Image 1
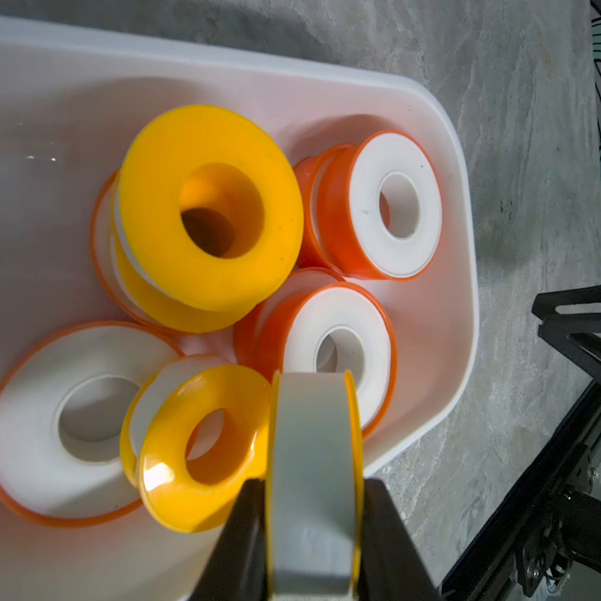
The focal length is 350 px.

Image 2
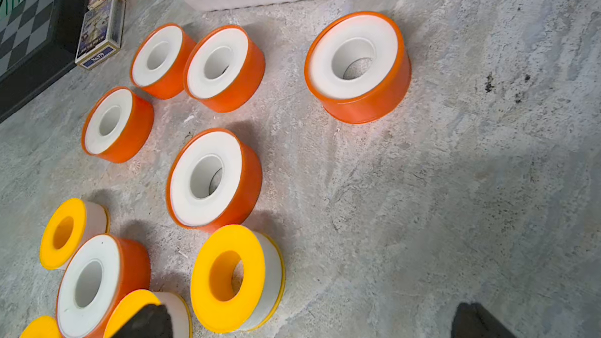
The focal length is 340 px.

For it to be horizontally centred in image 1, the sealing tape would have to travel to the right.
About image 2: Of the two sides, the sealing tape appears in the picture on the left.
